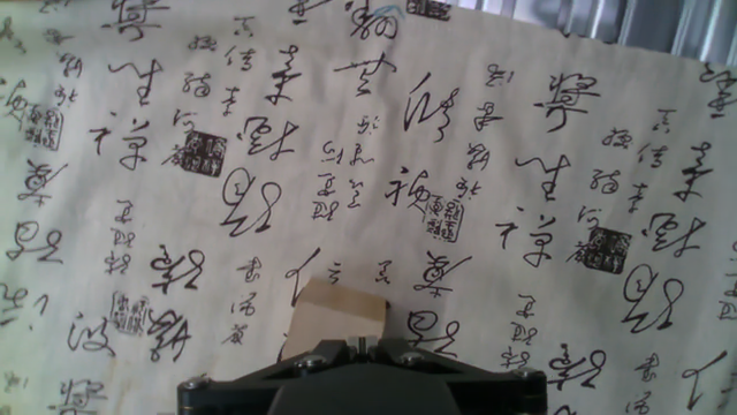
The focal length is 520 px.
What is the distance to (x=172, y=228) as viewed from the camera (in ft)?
1.277

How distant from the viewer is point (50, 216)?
390 mm

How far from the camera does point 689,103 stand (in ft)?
1.208

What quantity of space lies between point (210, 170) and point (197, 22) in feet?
0.339

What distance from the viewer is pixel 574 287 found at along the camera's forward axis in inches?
15.08

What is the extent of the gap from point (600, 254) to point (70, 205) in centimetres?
39.2

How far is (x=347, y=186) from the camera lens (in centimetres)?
38.2

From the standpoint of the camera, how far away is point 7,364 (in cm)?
40.4

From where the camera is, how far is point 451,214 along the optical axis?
38.2cm

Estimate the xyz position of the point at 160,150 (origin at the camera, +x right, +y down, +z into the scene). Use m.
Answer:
(-0.155, -0.038, 0.384)

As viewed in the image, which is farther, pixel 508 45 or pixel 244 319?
pixel 244 319

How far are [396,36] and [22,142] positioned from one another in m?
0.284

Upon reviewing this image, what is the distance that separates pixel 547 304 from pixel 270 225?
0.214 metres

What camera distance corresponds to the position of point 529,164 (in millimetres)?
376

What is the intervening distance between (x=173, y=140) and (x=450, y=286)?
0.759 feet

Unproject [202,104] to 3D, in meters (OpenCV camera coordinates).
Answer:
(-0.123, -0.071, 0.380)

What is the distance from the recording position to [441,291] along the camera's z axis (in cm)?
38.6

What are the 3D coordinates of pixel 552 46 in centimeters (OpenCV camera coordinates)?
(12.7, -11.0, 36.8)

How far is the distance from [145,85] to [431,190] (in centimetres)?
22.1

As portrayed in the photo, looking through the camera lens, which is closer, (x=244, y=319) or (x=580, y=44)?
(x=580, y=44)
